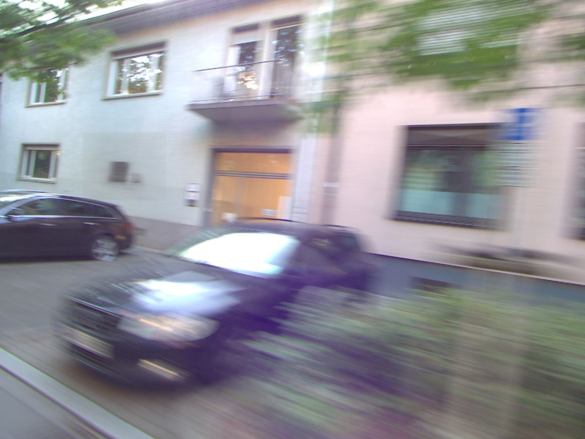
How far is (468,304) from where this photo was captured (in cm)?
445

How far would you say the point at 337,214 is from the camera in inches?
356

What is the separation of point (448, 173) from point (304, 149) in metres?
5.66

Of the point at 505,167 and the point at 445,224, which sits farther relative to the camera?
the point at 445,224

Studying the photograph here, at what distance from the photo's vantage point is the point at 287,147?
997 cm

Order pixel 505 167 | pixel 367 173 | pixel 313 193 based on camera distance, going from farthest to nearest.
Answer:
pixel 313 193, pixel 367 173, pixel 505 167

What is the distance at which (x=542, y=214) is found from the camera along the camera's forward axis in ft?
23.2

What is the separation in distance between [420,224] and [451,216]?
64cm

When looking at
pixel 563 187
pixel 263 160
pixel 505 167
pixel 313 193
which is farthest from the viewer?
pixel 263 160

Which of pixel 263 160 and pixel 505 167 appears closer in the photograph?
pixel 505 167

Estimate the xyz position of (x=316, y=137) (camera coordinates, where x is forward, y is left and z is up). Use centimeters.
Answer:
(355, -21, 71)

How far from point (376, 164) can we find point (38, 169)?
17206 millimetres

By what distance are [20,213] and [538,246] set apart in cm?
973

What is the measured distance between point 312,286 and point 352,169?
16.5 feet

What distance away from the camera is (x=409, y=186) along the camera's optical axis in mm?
8884

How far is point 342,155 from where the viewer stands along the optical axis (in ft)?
29.8

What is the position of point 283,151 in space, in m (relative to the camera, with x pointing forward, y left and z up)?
(10.19, 0.25, 1.70)

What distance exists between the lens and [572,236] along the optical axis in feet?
22.5

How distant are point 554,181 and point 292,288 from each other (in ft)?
18.6

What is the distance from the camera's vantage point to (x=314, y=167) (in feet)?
31.3

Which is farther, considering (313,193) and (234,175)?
(234,175)

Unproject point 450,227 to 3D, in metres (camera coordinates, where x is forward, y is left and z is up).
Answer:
(7.79, -3.13, -0.16)

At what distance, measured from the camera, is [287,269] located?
4.04 meters
